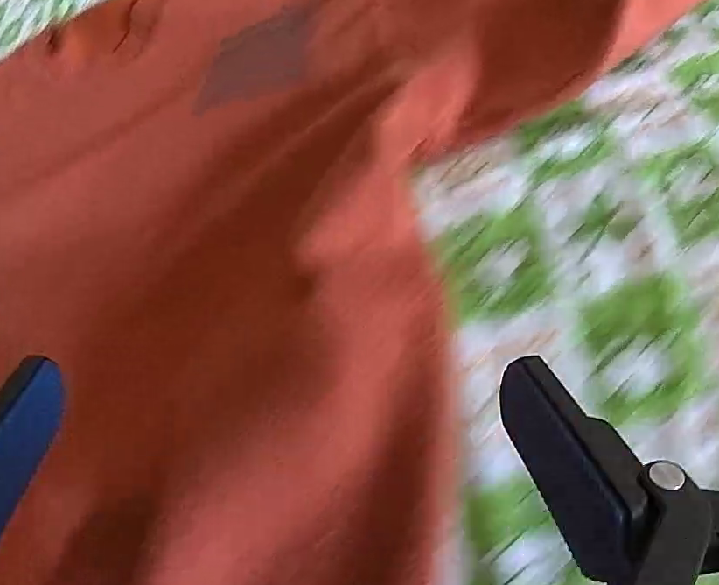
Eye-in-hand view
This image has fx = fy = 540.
**I'd like to know which is nearer the camera: the surface at (x=451, y=315) or the surface at (x=160, y=122).**
the surface at (x=451, y=315)

**between the surface at (x=450, y=24) and the surface at (x=226, y=546) which is further from camera**
the surface at (x=450, y=24)

**Find the real distance, not the image one, between the surface at (x=450, y=24) and the surface at (x=160, y=122). (in inches)**
6.1 inches

**How far from the surface at (x=451, y=315) is the surface at (x=6, y=109)? (in inches)**
15.0 inches

**How far away from the viewer does the surface at (x=86, y=102) sit? (in inches)**
12.0 inches

